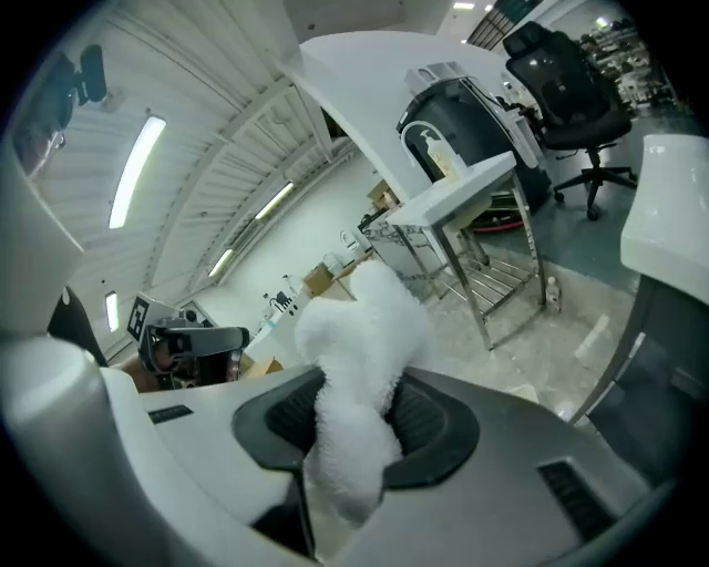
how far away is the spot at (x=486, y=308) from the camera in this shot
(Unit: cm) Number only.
92.2
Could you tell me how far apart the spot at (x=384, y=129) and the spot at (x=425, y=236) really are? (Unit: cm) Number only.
99.1
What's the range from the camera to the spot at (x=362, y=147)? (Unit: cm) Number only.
122.8
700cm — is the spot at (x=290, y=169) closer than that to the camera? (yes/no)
Yes.
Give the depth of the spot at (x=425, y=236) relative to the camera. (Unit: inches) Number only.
58.0
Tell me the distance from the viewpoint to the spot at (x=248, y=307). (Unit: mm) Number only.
5477
